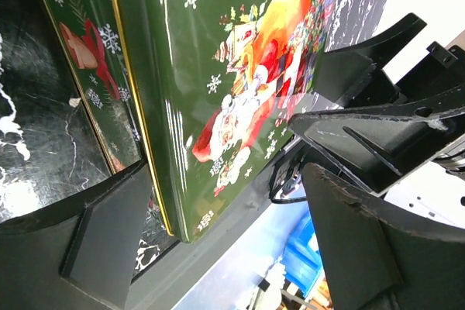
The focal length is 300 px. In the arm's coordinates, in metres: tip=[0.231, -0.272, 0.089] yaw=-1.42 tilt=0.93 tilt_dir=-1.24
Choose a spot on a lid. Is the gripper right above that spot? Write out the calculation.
Lid: pixel (224, 18)
Where the gripper would land: (213, 157)
Error right in the image ≈ 0.007 m
Error up in the image ≈ 0.070 m
Image right, in the arm's axes = (cos(yaw), sin(yaw)) = (cos(-1.42), sin(-1.42)) = (0.150, -0.989)
Image up, in the arm's axes = (-sin(yaw), cos(yaw)) = (0.989, 0.150)
Move = error right × image right + error up × image up = 0.007 × (0.150, -0.989) + 0.070 × (0.989, 0.150) = (0.070, 0.004) m
New position = tip + move = (0.231, -0.272) + (0.070, 0.004) = (0.301, -0.268) m
Distance to move = √(0.070² + 0.004²) = 0.070 m
Lined up (within 0.02 m)? 0.070 ≥ 0.02, so no
